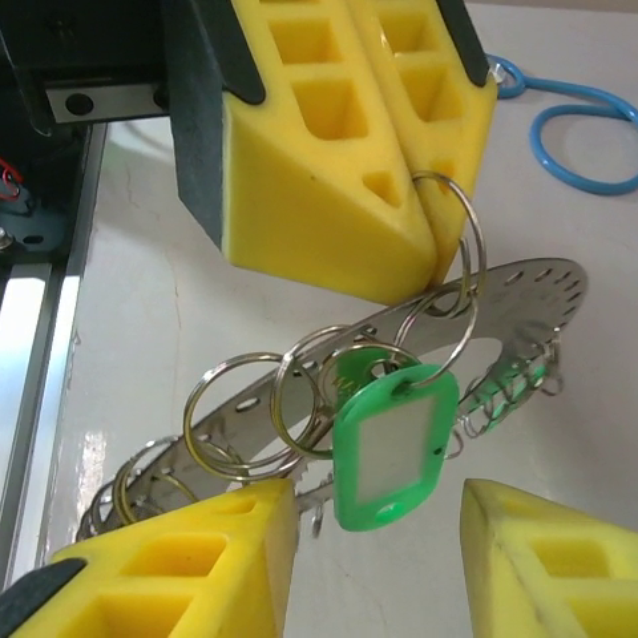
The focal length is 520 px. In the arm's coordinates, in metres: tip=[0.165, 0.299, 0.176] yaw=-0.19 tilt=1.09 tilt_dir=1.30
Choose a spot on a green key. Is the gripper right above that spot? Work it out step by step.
Green key: at (395, 453)
Spot straight below the gripper: (368, 525)
Gap right in the image ~ 0.004 m
Gap up in the image ~ 0.011 m
Image right, in the arm's axes = (cos(yaw), sin(yaw)) = (cos(-0.19), sin(-0.19)) = (0.982, -0.189)
Image up, in the arm's axes = (-sin(yaw), cos(yaw)) = (0.189, 0.982)
Move = gap right * image right + gap up * image up = 0.004 * (0.982, -0.189) + 0.011 * (0.189, 0.982) = (0.006, 0.010) m
Target = tip + move = (0.165, 0.299) + (0.006, 0.010) = (0.171, 0.309) m
Length of the move = sqrt(0.006**2 + 0.010**2) = 0.012 m
Lined up (within 0.02 m)? 0.012 < 0.02, so yes
